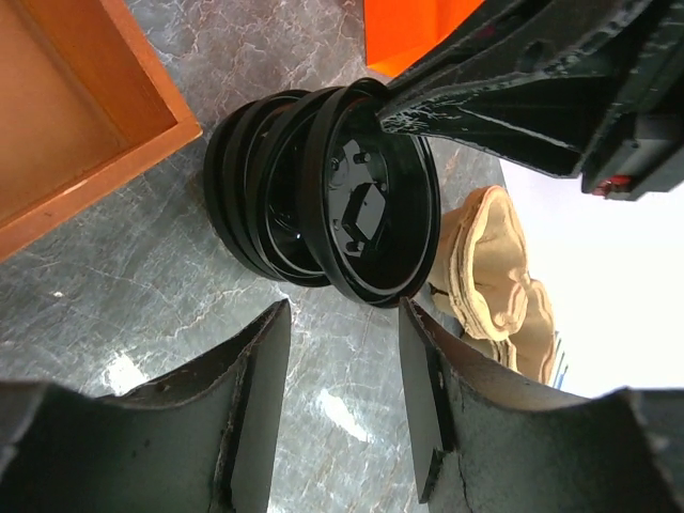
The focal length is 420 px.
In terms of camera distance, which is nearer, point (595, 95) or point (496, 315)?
point (595, 95)

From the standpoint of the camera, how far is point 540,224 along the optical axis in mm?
532

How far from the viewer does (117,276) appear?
0.169m

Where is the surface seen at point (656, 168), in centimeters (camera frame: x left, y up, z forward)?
(-9.0, 2.6, 12.1)

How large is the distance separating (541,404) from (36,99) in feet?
0.589

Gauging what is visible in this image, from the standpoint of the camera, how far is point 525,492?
52 millimetres

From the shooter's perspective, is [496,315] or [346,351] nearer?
[346,351]

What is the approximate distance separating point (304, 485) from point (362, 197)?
174mm

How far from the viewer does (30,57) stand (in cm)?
14.4

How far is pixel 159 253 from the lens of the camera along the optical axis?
0.597 feet

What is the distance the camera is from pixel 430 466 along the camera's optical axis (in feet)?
0.310

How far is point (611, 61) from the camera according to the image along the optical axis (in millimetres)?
101

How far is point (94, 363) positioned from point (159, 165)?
86 millimetres

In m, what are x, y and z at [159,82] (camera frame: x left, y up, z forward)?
(0.061, 0.057, 0.134)

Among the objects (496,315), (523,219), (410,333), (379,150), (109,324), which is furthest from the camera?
(523,219)

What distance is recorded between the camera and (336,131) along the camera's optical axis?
0.482 ft

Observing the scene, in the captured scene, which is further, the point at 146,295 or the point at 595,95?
the point at 146,295

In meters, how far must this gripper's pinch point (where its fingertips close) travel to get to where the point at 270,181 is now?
0.056

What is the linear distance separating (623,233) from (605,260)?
4.5 centimetres

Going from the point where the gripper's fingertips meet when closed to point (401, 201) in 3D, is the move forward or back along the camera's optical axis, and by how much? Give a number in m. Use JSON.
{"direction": "forward", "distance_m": 0.050}

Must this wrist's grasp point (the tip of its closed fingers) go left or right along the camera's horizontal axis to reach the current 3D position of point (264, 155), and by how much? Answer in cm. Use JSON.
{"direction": "left", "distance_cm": 3.0}

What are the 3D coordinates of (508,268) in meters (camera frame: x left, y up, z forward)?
(-0.139, -0.009, 0.363)

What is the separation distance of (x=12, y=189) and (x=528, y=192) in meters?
0.501

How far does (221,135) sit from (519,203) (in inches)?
17.23

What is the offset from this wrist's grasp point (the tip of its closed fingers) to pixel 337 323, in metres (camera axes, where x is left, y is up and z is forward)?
(0.005, -0.023, 0.117)

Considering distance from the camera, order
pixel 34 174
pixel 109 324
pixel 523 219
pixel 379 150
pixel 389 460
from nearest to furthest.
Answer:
pixel 34 174
pixel 109 324
pixel 379 150
pixel 389 460
pixel 523 219

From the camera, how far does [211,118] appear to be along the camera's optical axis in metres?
0.201
